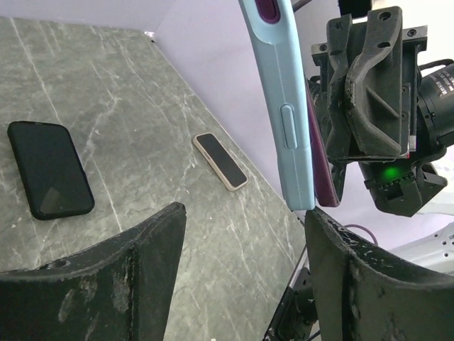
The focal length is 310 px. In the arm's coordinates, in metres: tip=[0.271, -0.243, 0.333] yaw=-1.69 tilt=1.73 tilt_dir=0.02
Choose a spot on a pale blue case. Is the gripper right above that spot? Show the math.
Pale blue case: pixel (269, 19)
Where the gripper would land: below the image
Error right in the image ≈ -0.052 m
Error up in the image ≈ -0.026 m, after correcting for the viewing angle (in raw pixels, the point is above the landing spot)
Image right, in the arm's axes = (cos(yaw), sin(yaw)) = (cos(-1.69), sin(-1.69)) = (-0.119, -0.993)
Image up, in the arm's axes = (-sin(yaw), cos(yaw)) = (0.993, -0.119)
Move = error right * image right + error up * image up = -0.052 * (-0.119, -0.993) + (-0.026) * (0.993, -0.119) = (-0.020, 0.055) m
Goal = tip + move = (0.271, -0.243) + (-0.020, 0.055) = (0.251, -0.188) m
Distance to move = sqrt((-0.020)^2 + 0.055^2) = 0.059 m
Lined up (within 0.02 m)? 0.059 >= 0.02, so no
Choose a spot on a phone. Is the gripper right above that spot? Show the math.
Phone: pixel (50, 167)
Where the gripper would land: below the image
Error right in the image ≈ -0.112 m
Error up in the image ≈ 0.221 m
Image right, in the arm's axes = (cos(yaw), sin(yaw)) = (cos(-1.69), sin(-1.69)) = (-0.119, -0.993)
Image up, in the arm's axes = (-sin(yaw), cos(yaw)) = (0.993, -0.119)
Move = error right * image right + error up * image up = -0.112 * (-0.119, -0.993) + 0.221 * (0.993, -0.119) = (0.233, 0.085) m
Goal = tip + move = (0.271, -0.243) + (0.233, 0.085) = (0.504, -0.158) m
Distance to move = sqrt(0.233^2 + 0.085^2) = 0.248 m
Lined up (within 0.02 m)? 0.248 >= 0.02, so no
